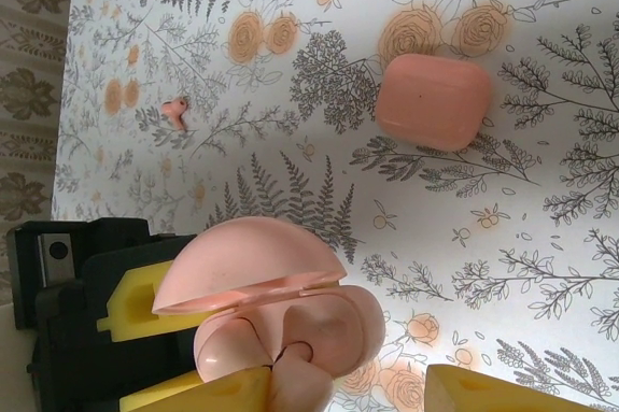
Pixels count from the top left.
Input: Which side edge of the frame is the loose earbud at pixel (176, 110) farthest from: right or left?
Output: right
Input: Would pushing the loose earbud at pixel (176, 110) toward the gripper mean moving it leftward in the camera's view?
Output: no
